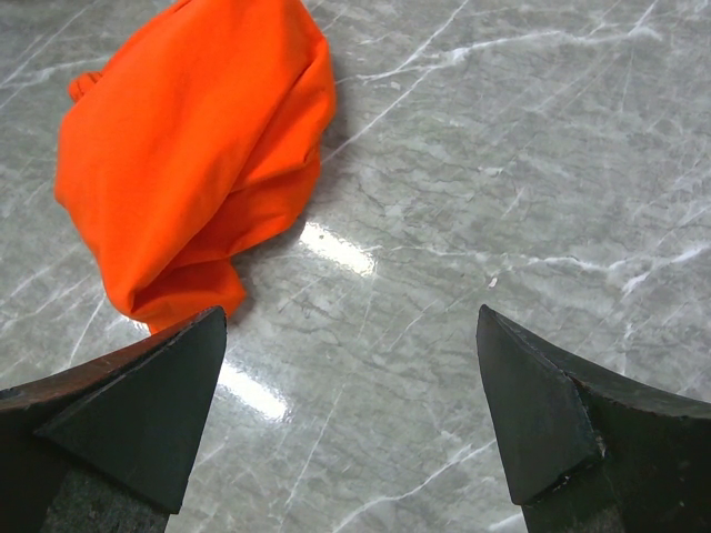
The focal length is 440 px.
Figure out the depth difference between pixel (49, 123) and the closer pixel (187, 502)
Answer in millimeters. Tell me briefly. 94 millimeters.
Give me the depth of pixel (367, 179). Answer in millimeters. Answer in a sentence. The camera is 335 millimeters from pixel (367, 179).
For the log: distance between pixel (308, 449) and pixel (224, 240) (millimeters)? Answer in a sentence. The distance is about 155 millimeters.
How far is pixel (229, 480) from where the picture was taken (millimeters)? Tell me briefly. 301 millimeters, roughly.
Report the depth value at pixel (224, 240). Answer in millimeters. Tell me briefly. 306 millimeters or so.
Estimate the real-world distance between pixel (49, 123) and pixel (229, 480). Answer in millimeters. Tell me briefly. roughly 353 millimeters
